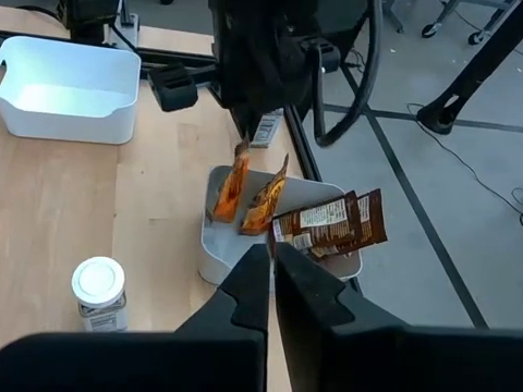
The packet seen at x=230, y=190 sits 17 inches from the camera.
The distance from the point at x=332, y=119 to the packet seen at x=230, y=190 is 73 inches.
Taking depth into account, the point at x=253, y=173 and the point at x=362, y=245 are 6 inches apart.
